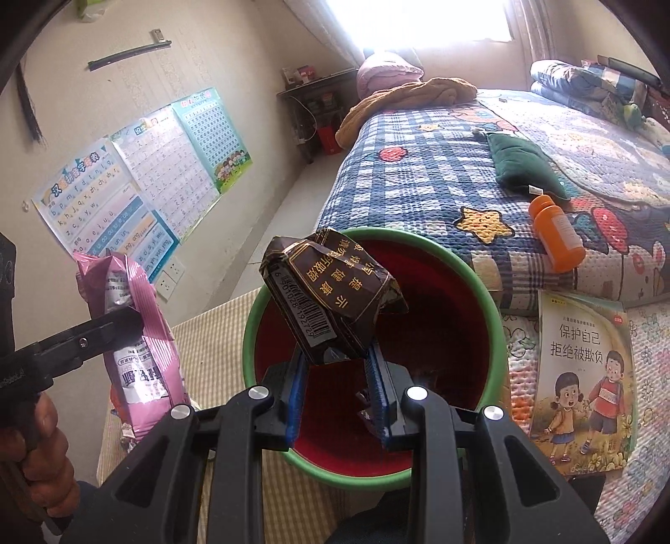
Depth estimate for the green pillow, please. Answer in a sentence. -> I'd estimate 15.0 inches.
I'd like to know which is nearer the camera: the orange bottle or the blue checked quilt at pixel (417,170). Answer in a sentence. -> The orange bottle sits closer.
What is the direct line distance between the orange bottle at pixel (552,227) and the green pillow at pixel (522,165)? Answer in a sentence. -> My estimate is 8.5 inches.
For my lab report, what is the width of the brown wrapper? Tell me briefly. -> Roughly 1.8 inches.
Could you estimate how far the brown wrapper is from the camera? Answer in a sentence. -> The brown wrapper sits about 3.8 inches away.
